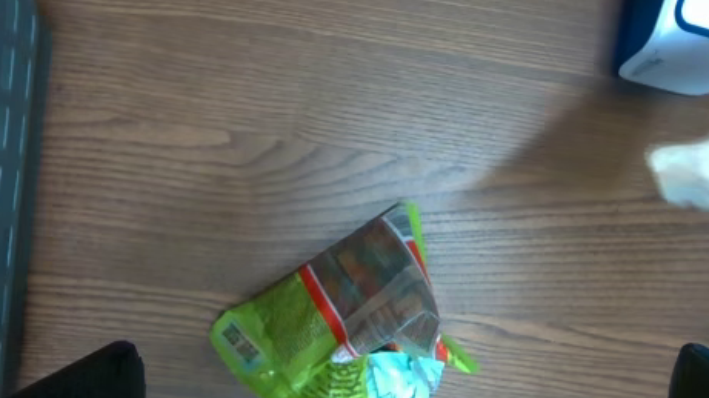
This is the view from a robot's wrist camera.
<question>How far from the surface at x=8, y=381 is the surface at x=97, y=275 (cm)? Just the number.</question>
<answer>8.7</answer>
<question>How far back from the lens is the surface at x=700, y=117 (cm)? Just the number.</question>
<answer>41.5</answer>
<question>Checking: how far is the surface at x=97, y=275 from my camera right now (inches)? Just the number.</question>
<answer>15.2</answer>
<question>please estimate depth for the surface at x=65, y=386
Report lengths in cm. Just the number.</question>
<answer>7.7</answer>
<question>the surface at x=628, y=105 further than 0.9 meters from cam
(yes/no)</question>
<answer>No</answer>
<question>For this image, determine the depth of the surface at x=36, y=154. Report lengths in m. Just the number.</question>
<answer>0.382</answer>
